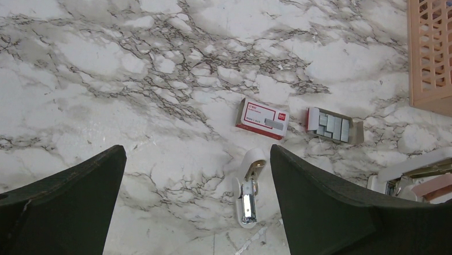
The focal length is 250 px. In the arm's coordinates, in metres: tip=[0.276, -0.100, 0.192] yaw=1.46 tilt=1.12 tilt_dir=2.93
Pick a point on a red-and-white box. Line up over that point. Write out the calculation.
Red-and-white box: at (263, 120)
Going straight down, the gripper lands at: (171, 166)
Gap right in the image ≈ 0.121 m
Gap up in the image ≈ 0.062 m
Image right, in the arm's axes = (cos(yaw), sin(yaw)) = (cos(1.46), sin(1.46)) = (0.111, 0.994)
Image up, in the arm's axes = (-sin(yaw), cos(yaw)) = (-0.994, 0.111)
Move = gap right · image right + gap up · image up = 0.121 · (0.111, 0.994) + 0.062 · (-0.994, 0.111) = (-0.048, 0.127) m
Goal = tip + move = (0.276, -0.100) + (-0.048, 0.127) = (0.228, 0.027) m
Length of the move = √((-0.048)² + 0.127²) = 0.136 m
Lined up to begin with (within 0.02 m)? 0.136 ≥ 0.02, so no
